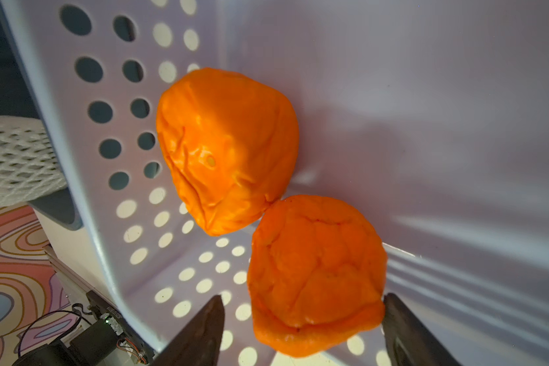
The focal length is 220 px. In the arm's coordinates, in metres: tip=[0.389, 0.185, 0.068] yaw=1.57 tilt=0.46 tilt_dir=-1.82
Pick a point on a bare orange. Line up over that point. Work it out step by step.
Bare orange: at (314, 274)
Where the gripper would land: (306, 306)
Offset right in the picture ≈ 0.004 m
Offset up in the picture ≈ 0.018 m
Picture right, in the arm's axes = (cos(yaw), sin(yaw)) = (cos(1.57), sin(1.57)) = (0.001, 1.000)
Picture up, in the arm's axes = (-sin(yaw), cos(yaw)) = (-1.000, 0.001)
Move = offset right * picture right + offset up * picture up = 0.004 * (0.001, 1.000) + 0.018 * (-1.000, 0.001) = (-0.018, 0.004) m
Target = tip + move = (0.389, 0.185) + (-0.018, 0.004) = (0.371, 0.189) m
Distance to move = sqrt((-0.018)^2 + 0.004^2) = 0.018 m
Lined up already (within 0.02 m)? 0.018 < 0.02, so yes
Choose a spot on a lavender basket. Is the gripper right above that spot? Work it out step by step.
Lavender basket: at (479, 120)
Where the gripper would land: (306, 306)
Offset right in the picture ≈ 0.054 m
Offset up in the picture ≈ 0.071 m
Picture right, in the arm's axes = (cos(yaw), sin(yaw)) = (cos(1.57), sin(1.57)) = (0.001, 1.000)
Picture up, in the arm's axes = (-sin(yaw), cos(yaw)) = (-1.000, 0.001)
Move = offset right * picture right + offset up * picture up = 0.054 * (0.001, 1.000) + 0.071 * (-1.000, 0.001) = (-0.071, 0.054) m
Target = tip + move = (0.389, 0.185) + (-0.071, 0.054) = (0.318, 0.239) m
Distance to move = sqrt((-0.071)^2 + 0.054^2) = 0.089 m
Lined up (within 0.02 m)? 0.089 >= 0.02, so no
